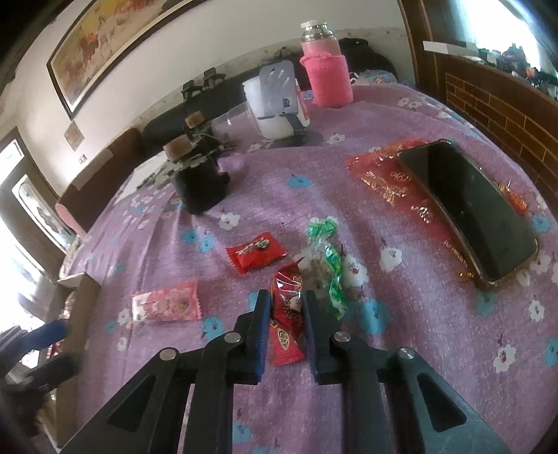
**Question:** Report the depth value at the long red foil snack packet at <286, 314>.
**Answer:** Around 11 cm

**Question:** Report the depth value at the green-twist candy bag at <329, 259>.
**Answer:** Around 13 cm

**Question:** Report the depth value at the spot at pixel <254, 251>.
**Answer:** Around 17 cm

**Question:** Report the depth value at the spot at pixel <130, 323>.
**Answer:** Around 17 cm

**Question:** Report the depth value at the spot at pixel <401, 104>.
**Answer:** Around 27 cm

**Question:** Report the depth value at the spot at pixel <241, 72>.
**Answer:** Around 111 cm

